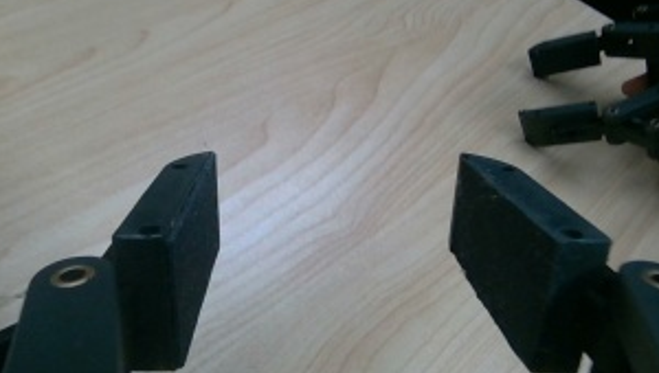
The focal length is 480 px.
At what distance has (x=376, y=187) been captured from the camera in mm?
247

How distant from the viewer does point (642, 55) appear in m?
0.30

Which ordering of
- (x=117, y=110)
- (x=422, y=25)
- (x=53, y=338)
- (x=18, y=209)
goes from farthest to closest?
(x=422, y=25) → (x=117, y=110) → (x=18, y=209) → (x=53, y=338)

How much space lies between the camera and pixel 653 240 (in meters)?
0.28

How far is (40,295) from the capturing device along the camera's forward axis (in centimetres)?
6.0

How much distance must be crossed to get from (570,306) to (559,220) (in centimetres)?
1.3

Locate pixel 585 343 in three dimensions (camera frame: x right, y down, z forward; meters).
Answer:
(0.038, 0.023, 0.075)

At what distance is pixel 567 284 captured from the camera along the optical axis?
0.238 ft

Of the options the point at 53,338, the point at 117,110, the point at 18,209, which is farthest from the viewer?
the point at 117,110

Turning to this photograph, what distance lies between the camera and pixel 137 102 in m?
0.24

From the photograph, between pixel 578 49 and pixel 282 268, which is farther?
pixel 578 49

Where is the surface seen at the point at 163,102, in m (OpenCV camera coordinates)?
(-0.088, -0.045, 0.245)

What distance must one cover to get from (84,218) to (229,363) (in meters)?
0.09

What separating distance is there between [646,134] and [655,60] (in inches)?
3.11

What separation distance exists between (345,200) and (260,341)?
8.1 cm

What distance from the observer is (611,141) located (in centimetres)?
26.3

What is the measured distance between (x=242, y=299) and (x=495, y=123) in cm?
19.1

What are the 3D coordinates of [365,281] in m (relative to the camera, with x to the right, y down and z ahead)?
(0.015, 0.042, 0.214)

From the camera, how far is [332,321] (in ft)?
0.66

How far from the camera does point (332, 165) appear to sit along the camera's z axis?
248mm

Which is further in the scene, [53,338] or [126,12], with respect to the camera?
[126,12]

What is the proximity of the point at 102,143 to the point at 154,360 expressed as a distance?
176 millimetres

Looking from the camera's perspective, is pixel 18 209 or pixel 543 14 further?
pixel 543 14
